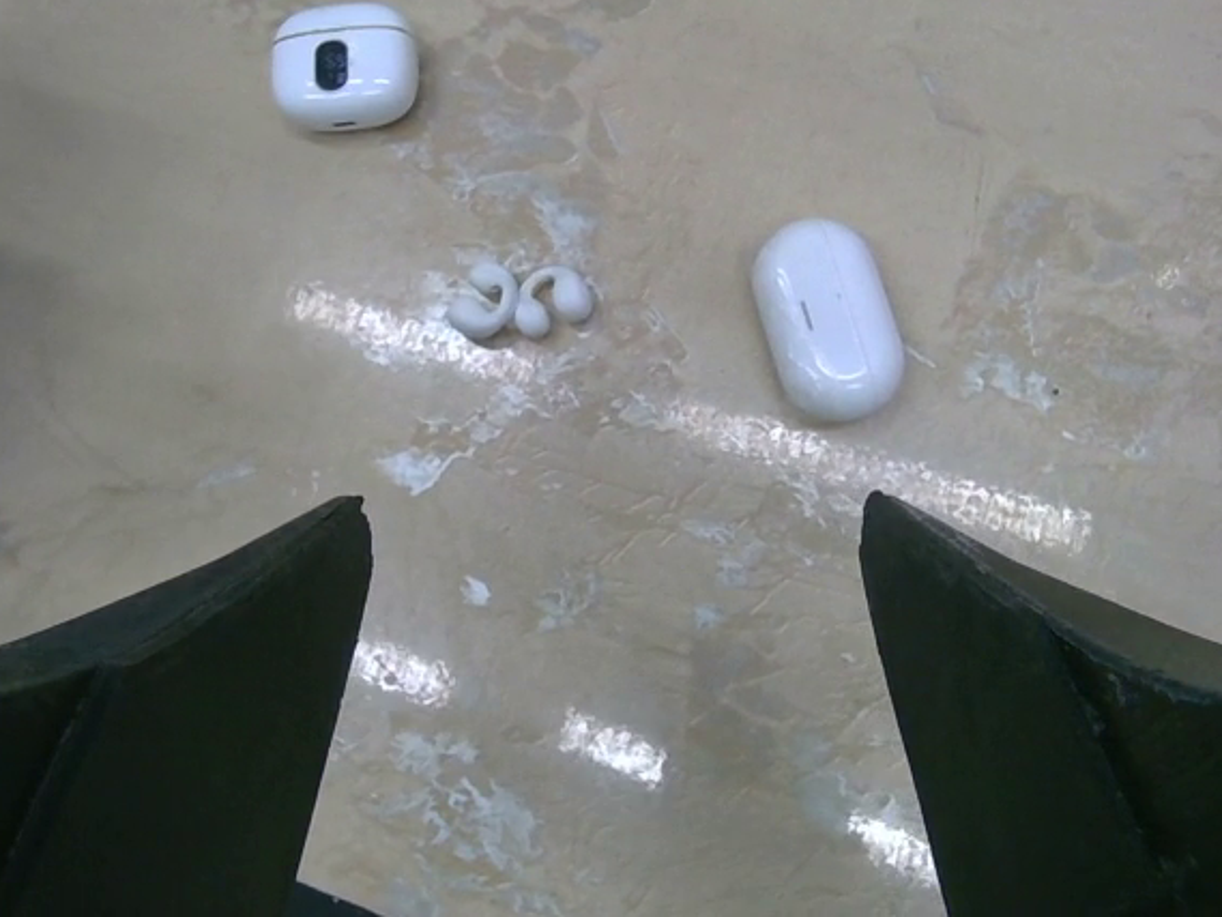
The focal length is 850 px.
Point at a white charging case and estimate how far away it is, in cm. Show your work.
Pixel: (342, 69)
Endpoints: (273, 66), (417, 66)
Span in pixels = 417 − 273 = 144 px
Real span ≈ 5.2 cm
Distance from the camera = focal length × real span ÷ span in pixels = 850 × 5.2 ÷ 144 = 30.7 cm
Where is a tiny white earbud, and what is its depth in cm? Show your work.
Pixel: (467, 314)
Endpoints: (466, 336), (505, 269)
Span in pixels = √((505 − 466)² + (336 − 269)²) = 78 px
Real span ≈ 2.6 cm
Distance from the camera = focal length × real span ÷ span in pixels = 850 × 2.6 ÷ 78 = 28.3 cm
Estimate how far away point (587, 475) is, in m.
0.287
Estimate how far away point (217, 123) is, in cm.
32.5
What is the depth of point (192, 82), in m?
0.329
